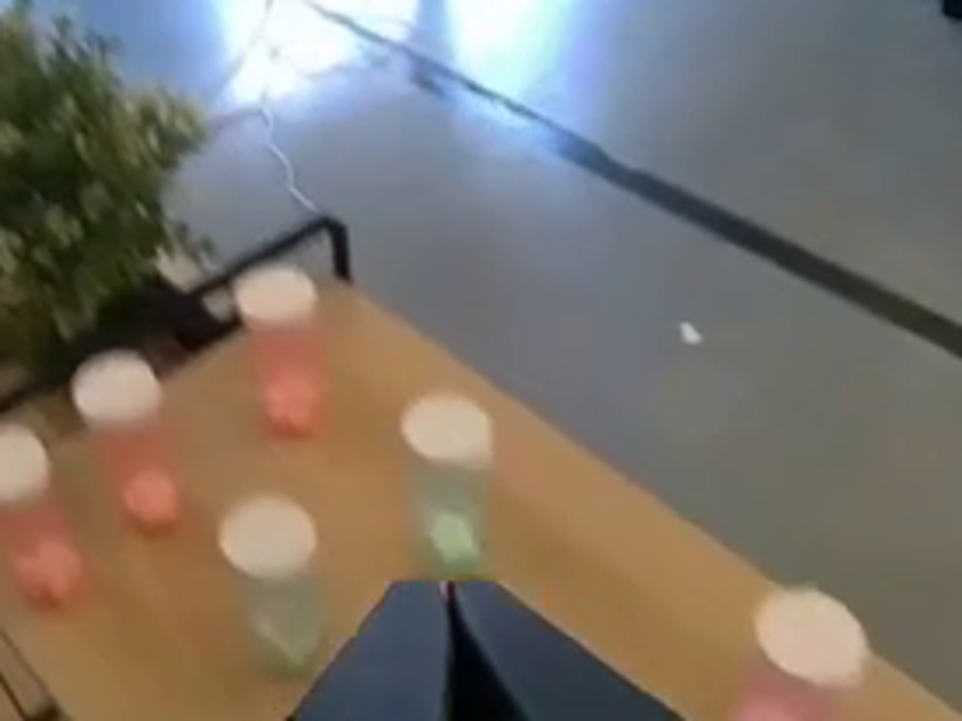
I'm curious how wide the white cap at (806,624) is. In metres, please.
0.026 metres.

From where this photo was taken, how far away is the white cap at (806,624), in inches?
11.1 inches.

